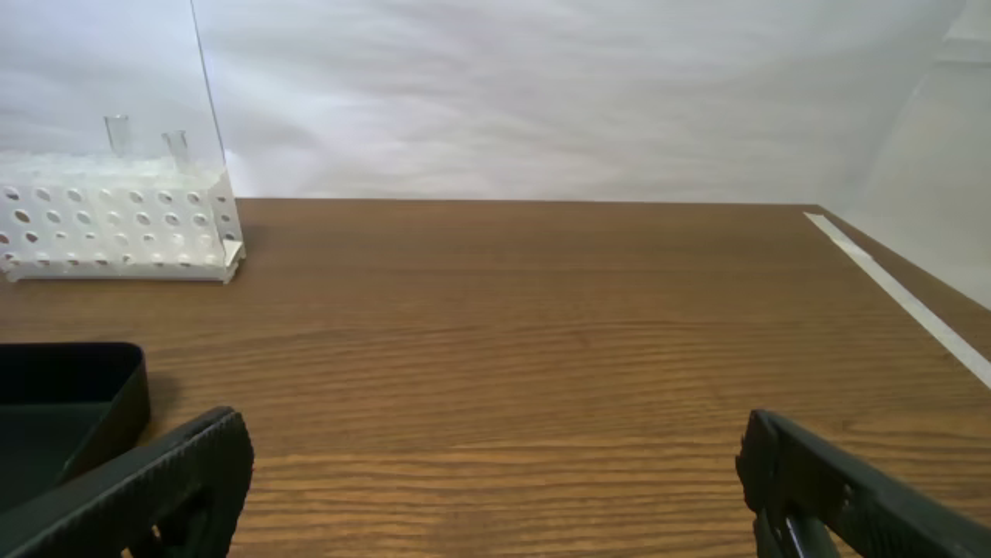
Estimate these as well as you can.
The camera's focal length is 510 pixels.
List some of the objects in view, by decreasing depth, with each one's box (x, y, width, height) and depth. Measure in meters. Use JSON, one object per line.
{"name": "clear glass test tube", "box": [104, 115, 28, 43], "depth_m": 0.537}
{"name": "white test tube rack", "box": [0, 153, 245, 131], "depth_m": 0.396}
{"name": "black plastic bin", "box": [0, 343, 150, 170], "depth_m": 0.307}

